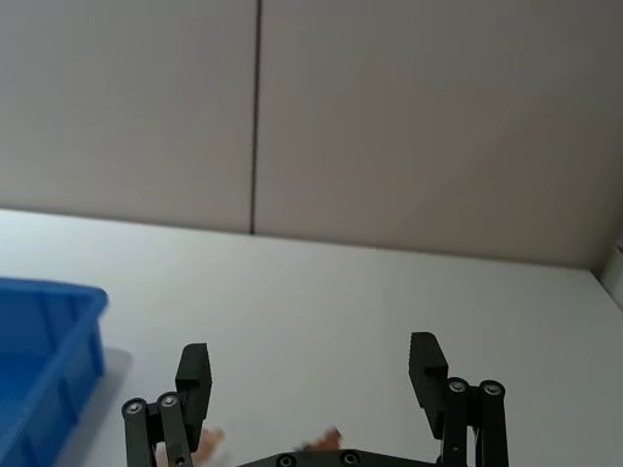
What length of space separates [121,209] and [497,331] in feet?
1.526

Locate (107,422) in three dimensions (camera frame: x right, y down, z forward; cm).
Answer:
(-15.1, 14.0, 34.9)

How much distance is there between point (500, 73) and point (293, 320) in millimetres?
332

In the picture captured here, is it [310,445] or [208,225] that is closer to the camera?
[310,445]

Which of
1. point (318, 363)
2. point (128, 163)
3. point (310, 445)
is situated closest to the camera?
point (310, 445)

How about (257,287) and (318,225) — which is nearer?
(257,287)

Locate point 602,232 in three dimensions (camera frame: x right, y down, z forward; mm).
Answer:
(351, -1, 584)

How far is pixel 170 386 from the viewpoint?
385mm

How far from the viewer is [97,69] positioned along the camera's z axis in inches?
20.48

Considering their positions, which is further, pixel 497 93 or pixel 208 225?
pixel 208 225

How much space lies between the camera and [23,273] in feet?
1.611

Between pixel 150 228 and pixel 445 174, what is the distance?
0.363 m

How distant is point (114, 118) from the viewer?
1.793 feet

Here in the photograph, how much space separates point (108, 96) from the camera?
0.535 m

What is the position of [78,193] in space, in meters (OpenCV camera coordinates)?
(-0.296, -0.050, 0.597)

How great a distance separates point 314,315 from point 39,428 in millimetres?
262

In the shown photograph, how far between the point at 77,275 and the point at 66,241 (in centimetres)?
7.1

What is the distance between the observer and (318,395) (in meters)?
0.394

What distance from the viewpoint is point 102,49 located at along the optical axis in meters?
0.509

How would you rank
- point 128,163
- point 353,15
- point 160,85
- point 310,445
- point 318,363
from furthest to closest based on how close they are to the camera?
1. point 128,163
2. point 160,85
3. point 353,15
4. point 318,363
5. point 310,445

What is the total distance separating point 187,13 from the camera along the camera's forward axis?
488 millimetres

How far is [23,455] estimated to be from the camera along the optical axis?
0.891 feet

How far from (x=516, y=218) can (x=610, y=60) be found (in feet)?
0.628
